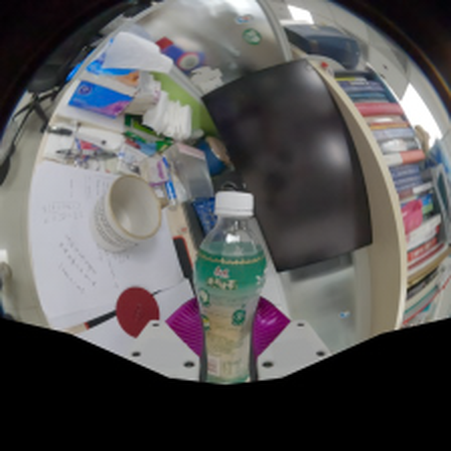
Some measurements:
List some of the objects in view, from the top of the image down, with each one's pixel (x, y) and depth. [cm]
1. black monitor: [280, 127]; 36.7 cm
2. white mug: [127, 216]; 26.6 cm
3. red round coaster: [137, 307]; 23.2 cm
4. white paper sheet: [107, 335]; 16.4 cm

